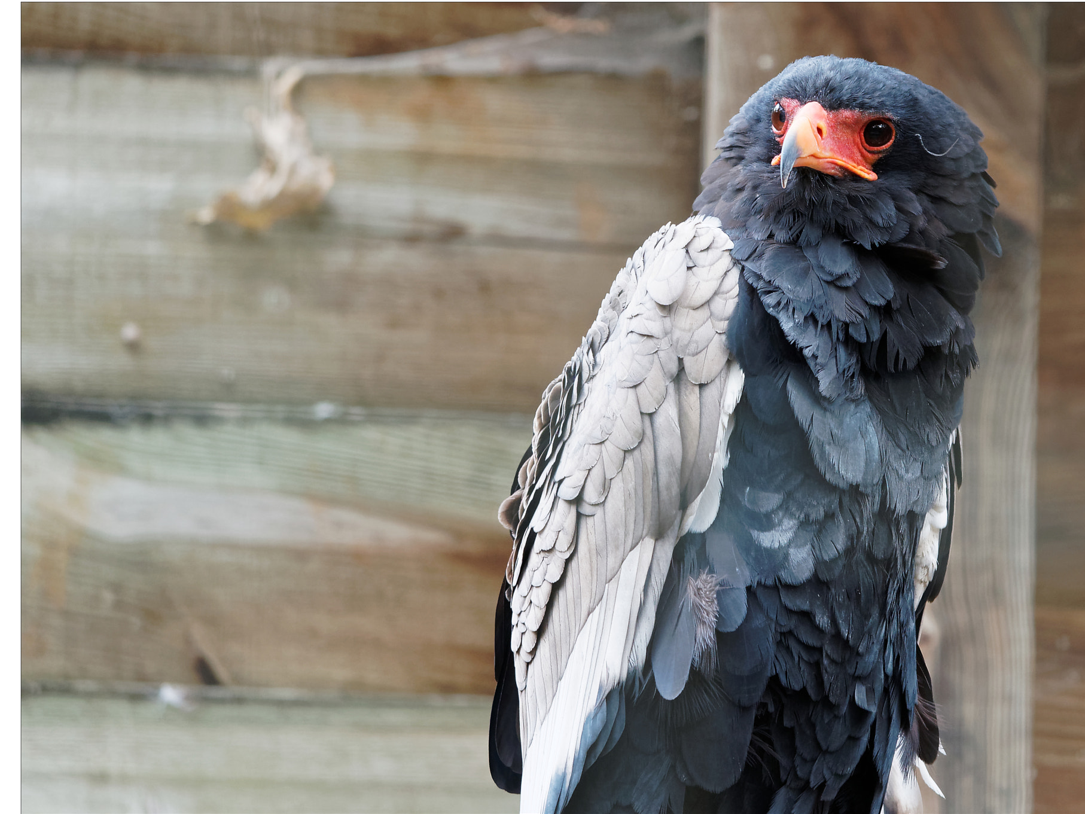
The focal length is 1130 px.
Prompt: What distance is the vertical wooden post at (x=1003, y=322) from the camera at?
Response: 66.1 cm or so.

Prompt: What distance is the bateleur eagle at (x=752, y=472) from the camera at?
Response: 54.8 cm or so.

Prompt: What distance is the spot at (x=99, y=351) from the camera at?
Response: 65.9 cm or so.

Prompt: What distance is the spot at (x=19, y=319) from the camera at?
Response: 62.5 cm or so.

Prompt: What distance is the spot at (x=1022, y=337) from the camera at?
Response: 67.0 cm or so.

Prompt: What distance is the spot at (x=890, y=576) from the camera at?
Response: 57.3 cm or so.

